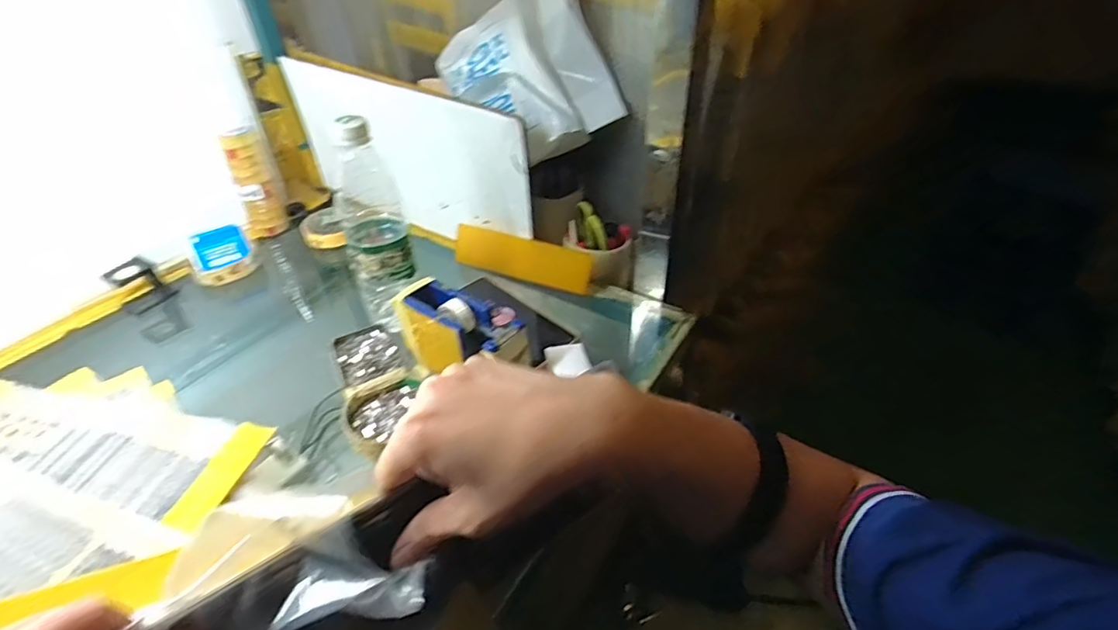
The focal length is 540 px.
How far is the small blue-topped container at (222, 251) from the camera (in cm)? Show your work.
Edge pixels: (190, 264), (253, 246)
Actual span ~ 8.3 cm
Span in the image = sqrt((253 - 190)**2 + (264 - 246)**2) = 66 px
Depth = focal length * actual span / span in the image = 540 * 8.3 / 66 = 67.9 cm
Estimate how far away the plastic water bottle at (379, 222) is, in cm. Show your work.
Edge pixels: (343, 116), (399, 331)
Actual span ~ 22.6 cm
Span in the image = sqrt((399 - 343)**2 + (331 - 116)**2) = 222 px
Depth = focal length * actual span / span in the image = 540 * 22.6 / 222 = 55.0 cm
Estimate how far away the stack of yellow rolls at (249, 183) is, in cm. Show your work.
Edge pixels: (239, 128), (274, 237)
Actual span ~ 16.1 cm
Span in the image = sqrt((274 - 239)**2 + (237 - 128)**2) = 114 px
Depth = focal length * actual span / span in the image = 540 * 16.1 / 114 = 76.3 cm
